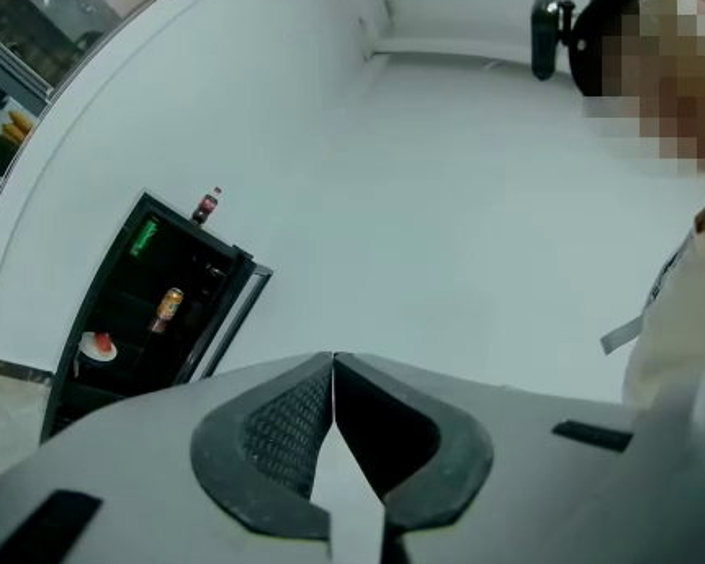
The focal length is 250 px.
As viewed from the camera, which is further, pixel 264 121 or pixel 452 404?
pixel 264 121

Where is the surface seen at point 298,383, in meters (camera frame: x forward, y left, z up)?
(0.086, 0.018, -0.037)

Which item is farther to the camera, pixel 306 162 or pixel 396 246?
pixel 306 162

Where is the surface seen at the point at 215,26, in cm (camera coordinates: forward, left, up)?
(54.7, 51.5, 96.7)

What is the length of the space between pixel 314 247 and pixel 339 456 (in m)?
0.83

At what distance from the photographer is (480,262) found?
90.2cm

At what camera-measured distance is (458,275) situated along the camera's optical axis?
0.92 meters

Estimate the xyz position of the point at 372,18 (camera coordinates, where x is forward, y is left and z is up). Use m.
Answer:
(1.063, -0.184, 1.688)

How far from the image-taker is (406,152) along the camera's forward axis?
110.5cm

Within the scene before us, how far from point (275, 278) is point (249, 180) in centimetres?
49.0

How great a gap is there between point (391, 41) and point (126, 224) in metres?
1.87

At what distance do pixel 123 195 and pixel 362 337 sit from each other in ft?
3.38

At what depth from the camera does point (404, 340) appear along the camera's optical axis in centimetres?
91.6

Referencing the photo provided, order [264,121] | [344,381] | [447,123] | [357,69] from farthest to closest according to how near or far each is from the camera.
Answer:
[357,69], [447,123], [264,121], [344,381]

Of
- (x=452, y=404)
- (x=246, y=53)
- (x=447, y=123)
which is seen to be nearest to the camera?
(x=452, y=404)

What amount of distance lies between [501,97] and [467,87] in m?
0.21

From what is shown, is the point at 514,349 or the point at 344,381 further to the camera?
the point at 514,349

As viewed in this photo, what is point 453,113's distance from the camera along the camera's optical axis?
108.7 cm

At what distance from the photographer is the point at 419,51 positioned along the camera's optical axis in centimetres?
119.0

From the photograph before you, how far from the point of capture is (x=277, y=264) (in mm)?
1143

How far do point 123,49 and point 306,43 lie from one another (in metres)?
0.91

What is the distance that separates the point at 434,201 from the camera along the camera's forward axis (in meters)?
1.01

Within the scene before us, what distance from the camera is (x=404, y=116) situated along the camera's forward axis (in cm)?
116.6
